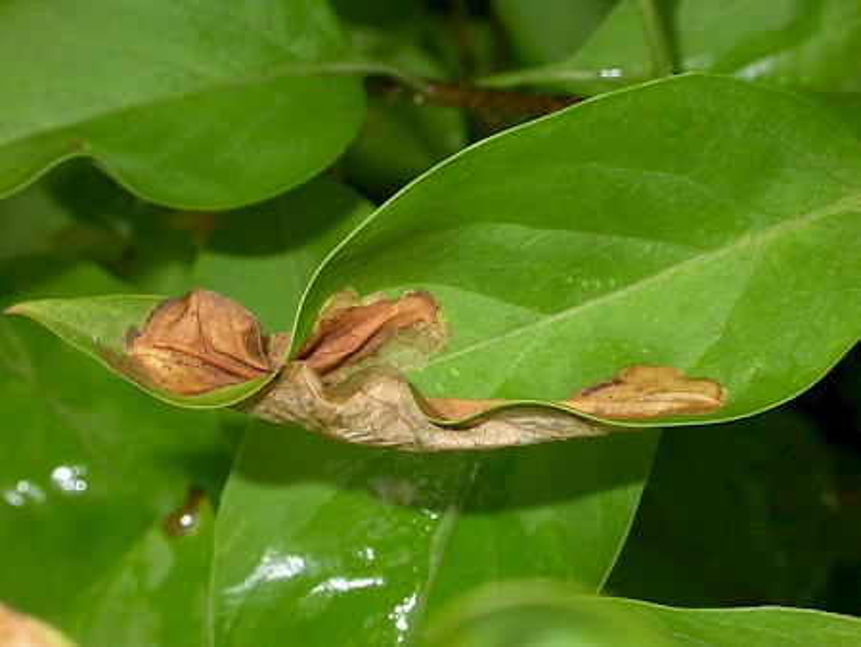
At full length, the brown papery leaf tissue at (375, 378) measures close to 4.6 centimeters.
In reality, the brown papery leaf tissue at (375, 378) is 1.1 centimeters wide.
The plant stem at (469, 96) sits 22.7 centimeters from the camera.
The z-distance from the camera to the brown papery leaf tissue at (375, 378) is 16.8 centimeters.
